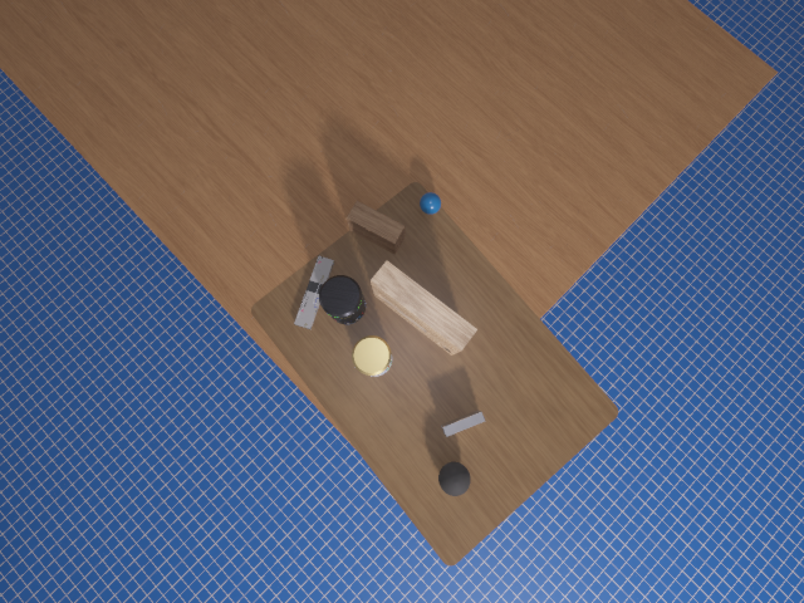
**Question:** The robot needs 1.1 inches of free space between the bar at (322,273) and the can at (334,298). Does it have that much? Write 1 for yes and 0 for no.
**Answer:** 0

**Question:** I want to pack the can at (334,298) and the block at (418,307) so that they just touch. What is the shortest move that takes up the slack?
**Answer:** 0.8 inches

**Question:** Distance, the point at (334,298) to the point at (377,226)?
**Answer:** 6.4 inches

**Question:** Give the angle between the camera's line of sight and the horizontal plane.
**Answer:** 80 deg

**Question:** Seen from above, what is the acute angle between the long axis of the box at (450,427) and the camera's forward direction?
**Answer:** 67 deg

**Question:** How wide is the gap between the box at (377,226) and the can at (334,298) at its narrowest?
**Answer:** 3.9 inches

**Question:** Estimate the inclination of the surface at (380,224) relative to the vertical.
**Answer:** 90 deg

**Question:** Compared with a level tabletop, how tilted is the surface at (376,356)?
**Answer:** 0 deg

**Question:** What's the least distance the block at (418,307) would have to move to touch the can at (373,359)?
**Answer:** 2.4 inches

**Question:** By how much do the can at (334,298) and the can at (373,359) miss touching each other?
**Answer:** 1.8 inches

